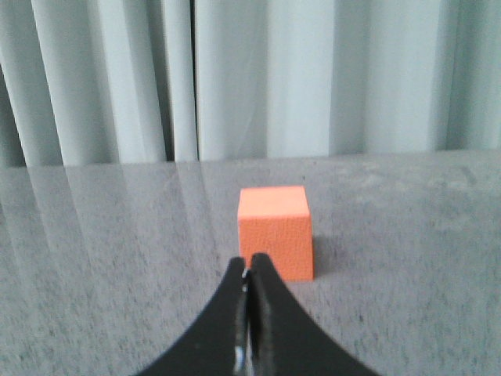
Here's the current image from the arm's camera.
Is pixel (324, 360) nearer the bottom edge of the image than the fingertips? Yes.
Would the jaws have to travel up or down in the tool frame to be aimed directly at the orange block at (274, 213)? Move down.
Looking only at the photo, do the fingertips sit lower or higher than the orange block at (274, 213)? In the photo, the fingertips appear lower than the orange block at (274, 213).
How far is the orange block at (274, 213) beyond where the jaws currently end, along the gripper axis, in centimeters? Approximately 18 centimeters.
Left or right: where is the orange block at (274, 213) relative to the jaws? Going by the photo, right.
